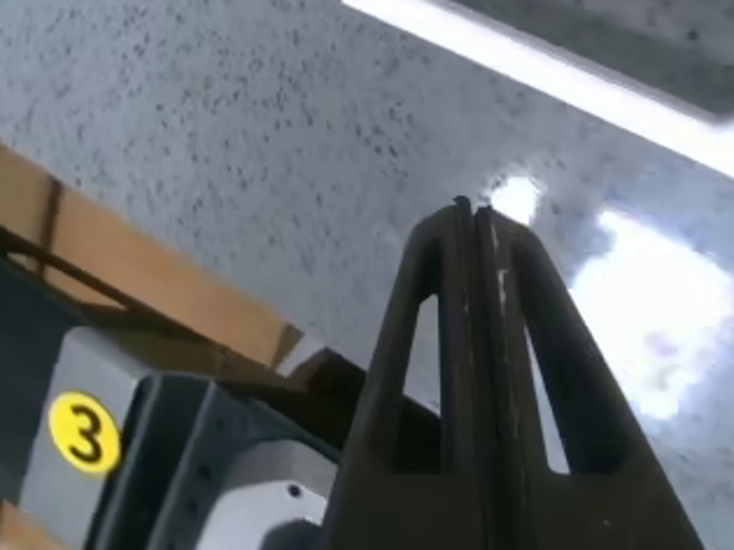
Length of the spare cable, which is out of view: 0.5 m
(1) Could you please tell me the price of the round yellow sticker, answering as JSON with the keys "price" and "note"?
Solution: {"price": null, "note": "The price can't be told from the photo."}
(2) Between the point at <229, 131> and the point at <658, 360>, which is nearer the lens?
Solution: the point at <658, 360>
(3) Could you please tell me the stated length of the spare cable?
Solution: 0.5 m
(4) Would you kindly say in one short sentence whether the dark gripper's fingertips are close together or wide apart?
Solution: The gripper's fingertips are close together.
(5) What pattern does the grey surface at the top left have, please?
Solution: Dark speckles
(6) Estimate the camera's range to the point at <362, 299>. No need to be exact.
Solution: 307 mm
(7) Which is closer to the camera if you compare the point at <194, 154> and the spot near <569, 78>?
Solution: the spot near <569, 78>
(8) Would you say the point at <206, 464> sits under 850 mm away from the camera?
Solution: yes
